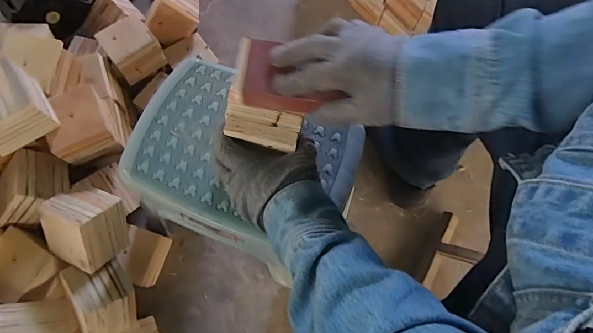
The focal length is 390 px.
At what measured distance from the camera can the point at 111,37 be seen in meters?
0.74

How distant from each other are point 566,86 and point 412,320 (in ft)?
0.77

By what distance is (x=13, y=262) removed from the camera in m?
0.61

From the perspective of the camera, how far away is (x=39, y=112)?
538 mm

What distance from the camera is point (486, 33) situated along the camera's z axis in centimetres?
36.6

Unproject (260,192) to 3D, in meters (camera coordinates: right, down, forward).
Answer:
(-0.040, 0.028, 0.422)

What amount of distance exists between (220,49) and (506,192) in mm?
724

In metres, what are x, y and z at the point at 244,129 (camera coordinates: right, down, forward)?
(-0.059, -0.043, 0.441)

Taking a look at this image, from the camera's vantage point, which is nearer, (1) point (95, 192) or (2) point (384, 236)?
(1) point (95, 192)

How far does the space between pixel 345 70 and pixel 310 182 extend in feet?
0.41

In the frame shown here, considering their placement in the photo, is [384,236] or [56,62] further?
[384,236]

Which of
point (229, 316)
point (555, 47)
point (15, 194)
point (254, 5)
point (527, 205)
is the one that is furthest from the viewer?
point (254, 5)

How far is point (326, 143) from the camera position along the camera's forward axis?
0.54 metres

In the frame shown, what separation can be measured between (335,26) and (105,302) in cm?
51.5

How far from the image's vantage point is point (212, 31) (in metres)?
0.97

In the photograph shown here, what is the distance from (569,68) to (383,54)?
5.98 inches

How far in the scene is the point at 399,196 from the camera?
843 mm

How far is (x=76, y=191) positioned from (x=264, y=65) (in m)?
0.41

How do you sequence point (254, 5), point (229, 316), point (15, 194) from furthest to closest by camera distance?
point (254, 5) > point (229, 316) > point (15, 194)

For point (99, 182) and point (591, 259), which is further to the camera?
point (99, 182)

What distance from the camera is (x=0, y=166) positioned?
65.2 centimetres

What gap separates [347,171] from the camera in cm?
53.6

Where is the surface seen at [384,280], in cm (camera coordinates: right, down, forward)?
(7.2, 9.4, 32.8)
